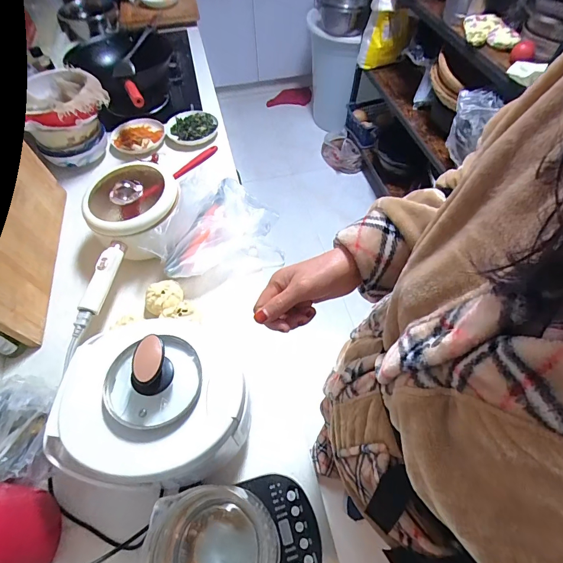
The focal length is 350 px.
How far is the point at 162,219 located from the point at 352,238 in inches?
21.28

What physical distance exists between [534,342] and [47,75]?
1.324 m

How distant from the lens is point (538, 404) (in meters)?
0.175

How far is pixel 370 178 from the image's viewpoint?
85.68 inches

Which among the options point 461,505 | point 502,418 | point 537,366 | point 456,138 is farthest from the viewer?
point 456,138

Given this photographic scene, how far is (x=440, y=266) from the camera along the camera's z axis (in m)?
0.288

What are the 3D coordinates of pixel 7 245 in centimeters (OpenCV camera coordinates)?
(-57.8, -7.7, 74.2)

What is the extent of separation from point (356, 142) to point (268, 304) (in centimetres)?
195.7

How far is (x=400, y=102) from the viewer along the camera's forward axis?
170.0 cm

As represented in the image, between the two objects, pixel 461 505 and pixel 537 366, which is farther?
pixel 461 505

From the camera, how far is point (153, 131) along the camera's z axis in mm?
1144

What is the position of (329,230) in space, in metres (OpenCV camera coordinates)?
(0.264, -0.280, 1.927)

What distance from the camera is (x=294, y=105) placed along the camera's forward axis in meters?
2.524

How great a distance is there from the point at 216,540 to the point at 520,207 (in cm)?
53.1

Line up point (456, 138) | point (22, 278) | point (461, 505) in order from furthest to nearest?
point (456, 138)
point (22, 278)
point (461, 505)

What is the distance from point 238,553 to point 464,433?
40.0 cm

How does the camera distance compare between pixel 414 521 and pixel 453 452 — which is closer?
pixel 453 452

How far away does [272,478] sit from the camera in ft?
1.951

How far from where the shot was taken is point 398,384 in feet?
0.992

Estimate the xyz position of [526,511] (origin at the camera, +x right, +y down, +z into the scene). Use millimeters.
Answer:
(143, 134, 205)

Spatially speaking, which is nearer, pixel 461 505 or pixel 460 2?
pixel 461 505

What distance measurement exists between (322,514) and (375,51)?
6.571 ft

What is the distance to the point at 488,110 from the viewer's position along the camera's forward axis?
1.175m
